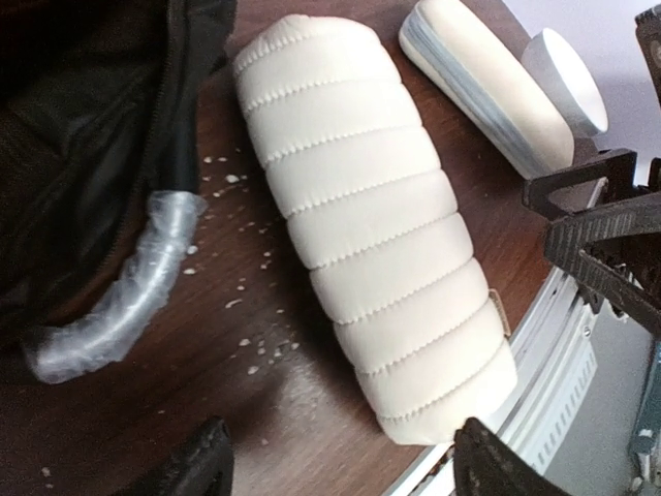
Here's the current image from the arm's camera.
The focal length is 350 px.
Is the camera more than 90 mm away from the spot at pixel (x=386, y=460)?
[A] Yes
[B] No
A
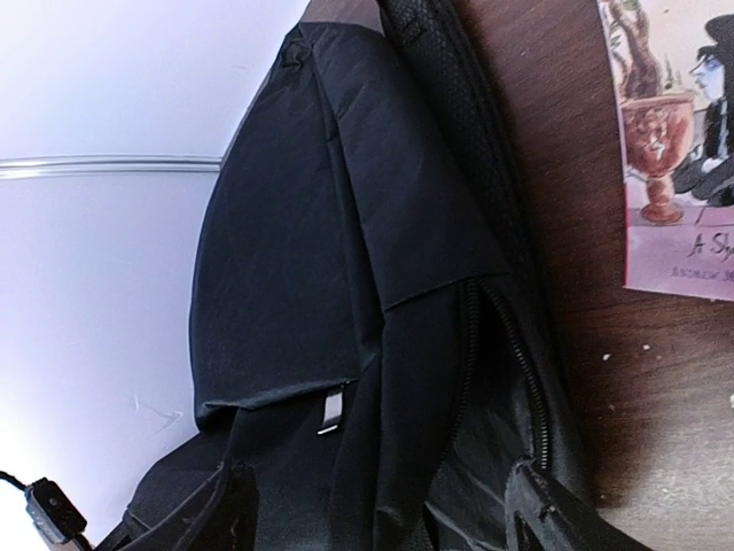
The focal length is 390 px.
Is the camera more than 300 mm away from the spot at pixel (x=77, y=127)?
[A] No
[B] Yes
B
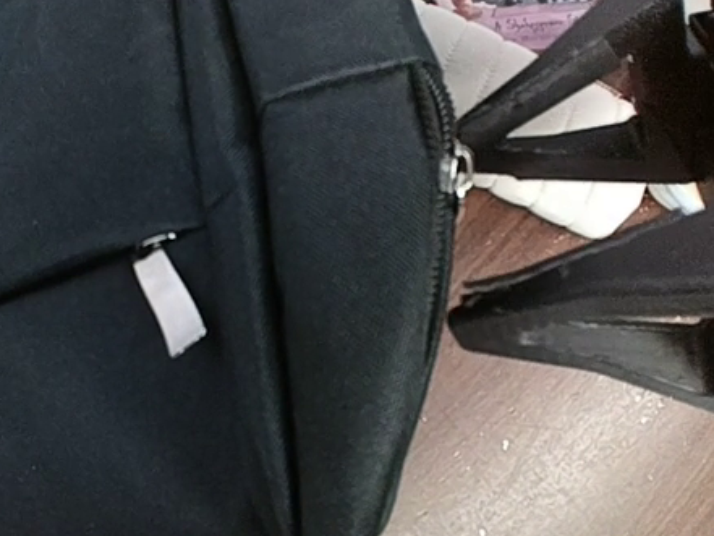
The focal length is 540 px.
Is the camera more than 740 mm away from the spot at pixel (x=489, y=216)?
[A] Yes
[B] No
B
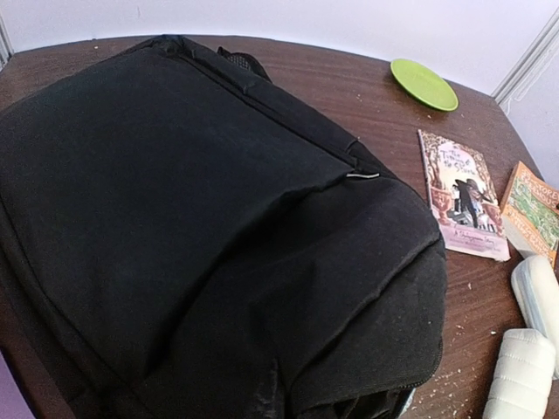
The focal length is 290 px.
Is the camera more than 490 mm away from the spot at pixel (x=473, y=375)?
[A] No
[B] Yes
A
